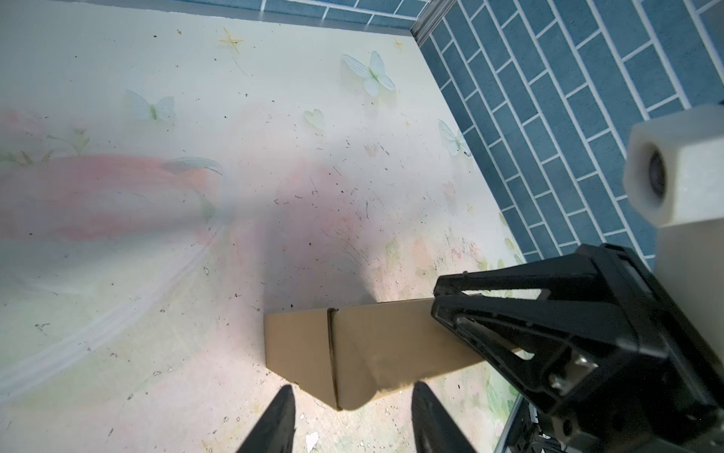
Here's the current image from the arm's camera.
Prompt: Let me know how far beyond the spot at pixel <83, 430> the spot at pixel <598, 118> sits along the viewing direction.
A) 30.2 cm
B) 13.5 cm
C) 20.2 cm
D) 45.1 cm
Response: A

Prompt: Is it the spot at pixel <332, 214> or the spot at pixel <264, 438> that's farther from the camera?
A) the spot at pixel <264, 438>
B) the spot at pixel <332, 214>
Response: B

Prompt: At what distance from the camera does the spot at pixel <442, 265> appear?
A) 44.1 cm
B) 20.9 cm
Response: A

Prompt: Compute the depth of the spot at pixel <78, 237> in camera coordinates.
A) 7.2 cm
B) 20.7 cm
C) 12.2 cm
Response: B

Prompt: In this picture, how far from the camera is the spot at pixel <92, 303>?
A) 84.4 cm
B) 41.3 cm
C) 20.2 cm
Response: C

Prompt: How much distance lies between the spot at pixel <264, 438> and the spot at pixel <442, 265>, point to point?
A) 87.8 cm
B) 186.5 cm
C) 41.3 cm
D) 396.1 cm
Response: C

